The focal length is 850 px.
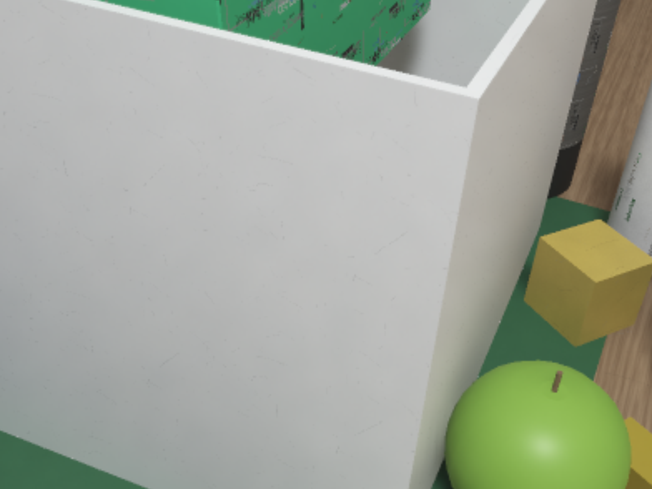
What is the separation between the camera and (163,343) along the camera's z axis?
0.325 meters

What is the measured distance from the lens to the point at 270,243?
277 mm

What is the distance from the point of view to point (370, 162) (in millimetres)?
246

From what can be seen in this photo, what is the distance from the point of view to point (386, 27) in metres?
0.430

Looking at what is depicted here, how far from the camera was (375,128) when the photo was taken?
240 mm

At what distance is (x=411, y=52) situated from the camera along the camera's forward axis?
0.546 meters

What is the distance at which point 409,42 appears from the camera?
543 millimetres
